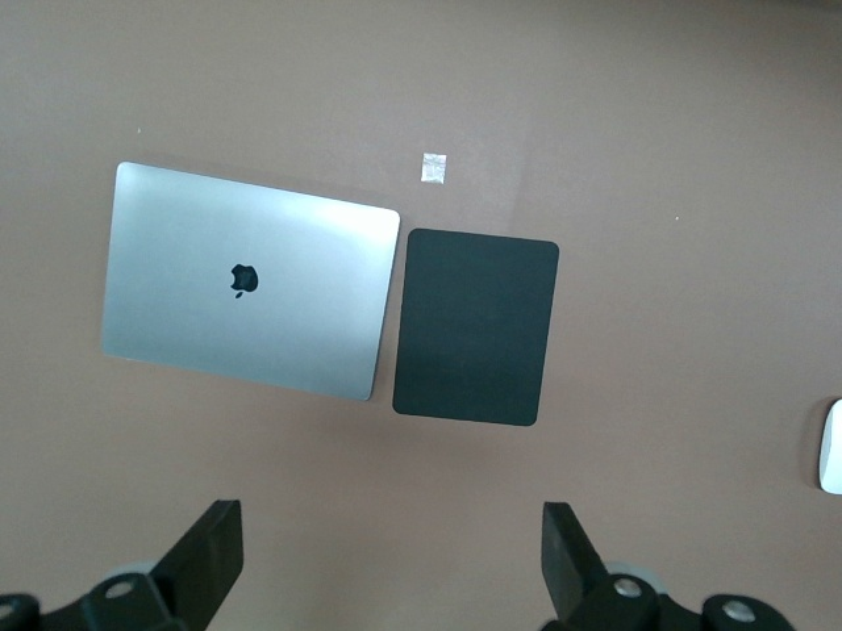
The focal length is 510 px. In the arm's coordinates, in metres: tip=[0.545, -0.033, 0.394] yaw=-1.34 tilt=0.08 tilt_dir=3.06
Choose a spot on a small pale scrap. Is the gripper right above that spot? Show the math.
Small pale scrap: pixel (432, 168)
Where the gripper would land: (424, 317)
Offset right in the image ≈ 0.011 m
Offset up in the image ≈ 0.158 m
Image right, in the arm's axes = (cos(yaw), sin(yaw)) = (cos(-1.34), sin(-1.34)) = (0.229, -0.973)
Image up, in the arm's axes = (-sin(yaw), cos(yaw)) = (0.973, 0.229)
Move = offset right · image right + offset up · image up = 0.011 · (0.229, -0.973) + 0.158 · (0.973, 0.229) = (0.156, 0.025) m
New position = tip + move = (0.545, -0.033) + (0.156, 0.025) = (0.701, -0.008) m
Length of the move = √(0.156² + 0.025²) = 0.158 m
Lined up (within 0.02 m)? 0.158 ≥ 0.02, so no
